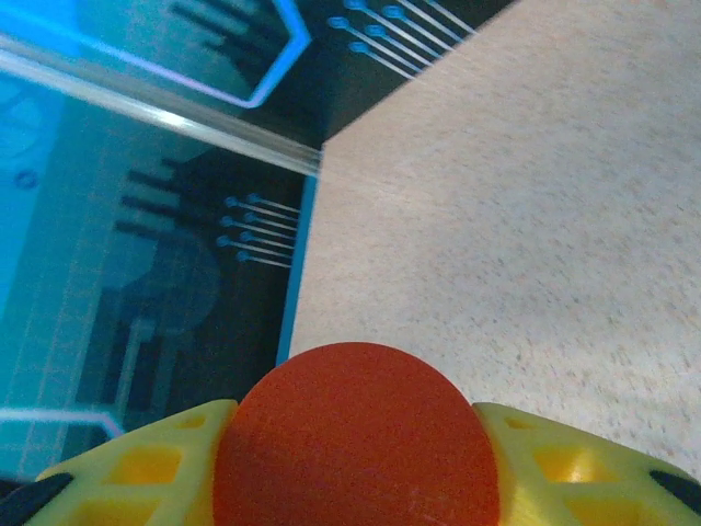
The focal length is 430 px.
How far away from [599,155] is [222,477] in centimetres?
33.7

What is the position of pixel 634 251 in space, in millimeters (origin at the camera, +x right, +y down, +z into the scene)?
(184, -10, 276)

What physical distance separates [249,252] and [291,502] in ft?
2.431

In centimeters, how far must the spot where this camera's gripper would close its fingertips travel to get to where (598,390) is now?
24.8

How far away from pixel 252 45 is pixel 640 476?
619mm

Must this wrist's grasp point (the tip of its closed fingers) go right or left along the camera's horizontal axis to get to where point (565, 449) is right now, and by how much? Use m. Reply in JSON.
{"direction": "right", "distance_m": 0.034}

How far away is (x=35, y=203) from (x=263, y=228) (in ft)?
1.152

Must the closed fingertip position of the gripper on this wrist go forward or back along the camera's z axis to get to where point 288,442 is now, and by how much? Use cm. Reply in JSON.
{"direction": "back", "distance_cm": 1.8}

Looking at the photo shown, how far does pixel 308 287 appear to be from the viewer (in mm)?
716

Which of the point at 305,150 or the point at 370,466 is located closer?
the point at 370,466

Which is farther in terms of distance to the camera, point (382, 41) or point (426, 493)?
point (382, 41)

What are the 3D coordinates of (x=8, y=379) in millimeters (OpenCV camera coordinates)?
(-479, 156, 591)

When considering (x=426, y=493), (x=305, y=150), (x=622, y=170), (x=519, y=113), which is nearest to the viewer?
(x=426, y=493)

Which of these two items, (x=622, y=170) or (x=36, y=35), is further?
(x=36, y=35)

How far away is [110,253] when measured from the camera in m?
0.671

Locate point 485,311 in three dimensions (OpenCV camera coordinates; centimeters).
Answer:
(11.7, 3.9, 37.4)

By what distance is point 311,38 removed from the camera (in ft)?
1.735

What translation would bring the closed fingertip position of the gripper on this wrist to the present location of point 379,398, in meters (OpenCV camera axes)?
(0.004, -0.010, -0.013)

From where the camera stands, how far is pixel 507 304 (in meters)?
0.356

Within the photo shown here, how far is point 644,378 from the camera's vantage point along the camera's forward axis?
0.255 meters

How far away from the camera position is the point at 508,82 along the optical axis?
0.409m

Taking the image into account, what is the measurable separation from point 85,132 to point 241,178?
9.94 inches

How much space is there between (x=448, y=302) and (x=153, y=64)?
558mm

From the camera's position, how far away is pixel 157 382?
68.5 centimetres

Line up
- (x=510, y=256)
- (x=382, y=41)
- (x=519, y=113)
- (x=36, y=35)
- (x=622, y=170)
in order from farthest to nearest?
(x=36, y=35) → (x=382, y=41) → (x=519, y=113) → (x=510, y=256) → (x=622, y=170)

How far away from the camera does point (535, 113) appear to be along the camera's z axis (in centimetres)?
37.3

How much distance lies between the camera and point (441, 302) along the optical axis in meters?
0.425
